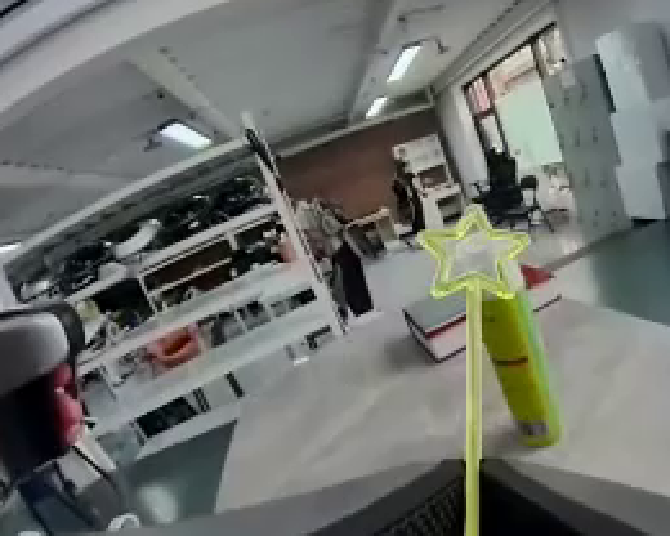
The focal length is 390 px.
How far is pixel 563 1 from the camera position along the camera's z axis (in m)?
3.102

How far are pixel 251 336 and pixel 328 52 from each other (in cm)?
303.2

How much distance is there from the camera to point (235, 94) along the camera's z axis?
437.8 centimetres

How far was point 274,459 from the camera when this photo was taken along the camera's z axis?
0.592m

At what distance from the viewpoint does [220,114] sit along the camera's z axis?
462.7cm

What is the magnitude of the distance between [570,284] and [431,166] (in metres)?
3.694

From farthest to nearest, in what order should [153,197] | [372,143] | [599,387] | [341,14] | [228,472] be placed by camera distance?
[372,143], [341,14], [153,197], [228,472], [599,387]

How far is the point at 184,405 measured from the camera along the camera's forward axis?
12.121 feet

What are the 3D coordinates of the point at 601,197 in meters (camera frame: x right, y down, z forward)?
(2.576, -0.736, 3.180)

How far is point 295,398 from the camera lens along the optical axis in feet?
2.517

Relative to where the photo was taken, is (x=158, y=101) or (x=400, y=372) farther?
(x=158, y=101)

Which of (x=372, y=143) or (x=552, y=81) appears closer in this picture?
(x=552, y=81)

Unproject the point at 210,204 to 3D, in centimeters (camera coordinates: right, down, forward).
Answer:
(-82.2, -40.4, 263.0)

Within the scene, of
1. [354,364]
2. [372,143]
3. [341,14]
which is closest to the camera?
[354,364]

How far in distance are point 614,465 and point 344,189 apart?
609.2 cm

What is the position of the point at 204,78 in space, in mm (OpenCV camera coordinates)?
(-1339, -1800, 3732)

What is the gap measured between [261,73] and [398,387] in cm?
420.5

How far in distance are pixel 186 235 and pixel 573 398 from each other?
255.3 centimetres

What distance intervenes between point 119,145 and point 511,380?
512.3 cm

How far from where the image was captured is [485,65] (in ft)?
15.656

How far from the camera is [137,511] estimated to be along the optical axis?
2.141 metres

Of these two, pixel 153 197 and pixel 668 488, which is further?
pixel 153 197

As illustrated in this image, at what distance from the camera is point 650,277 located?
72.13 inches
